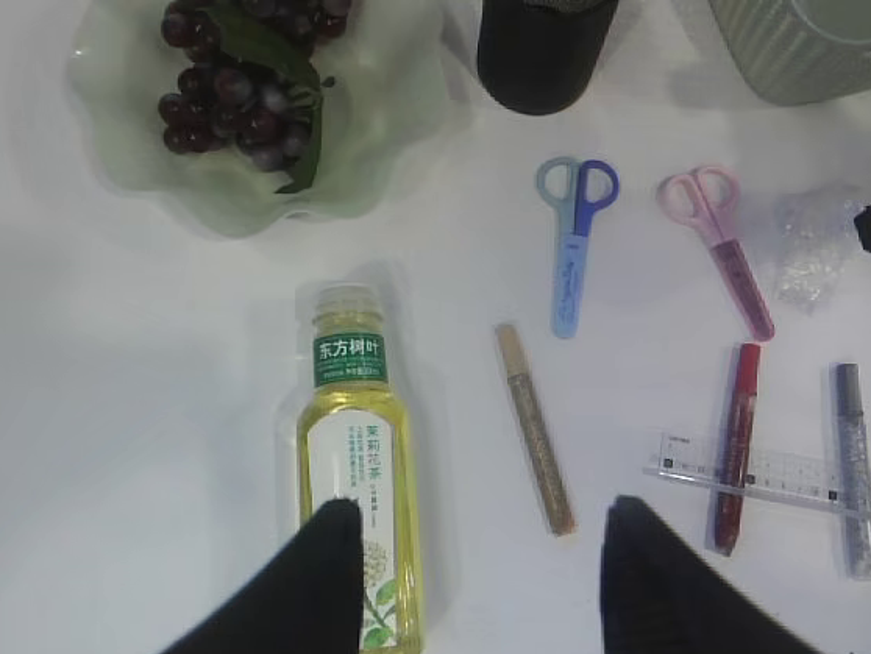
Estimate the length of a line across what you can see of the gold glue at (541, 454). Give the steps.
True size ≈ 13.0 cm
Edge pixels: (502, 325), (565, 534)
Apparent size = √((565 − 502)² + (534 − 325)²) = 218 px
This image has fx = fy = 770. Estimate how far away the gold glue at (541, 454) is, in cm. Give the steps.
Distance from the camera = focal length × true size / apparent size = 770 × 13.0 / 218 = 45.9 cm
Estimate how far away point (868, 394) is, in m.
0.485
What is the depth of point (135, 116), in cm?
46.0
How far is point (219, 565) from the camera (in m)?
0.437
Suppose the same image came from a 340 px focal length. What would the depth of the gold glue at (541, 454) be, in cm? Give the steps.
Distance from the camera = focal length × true size / apparent size = 340 × 13.0 / 218 = 20.3 cm
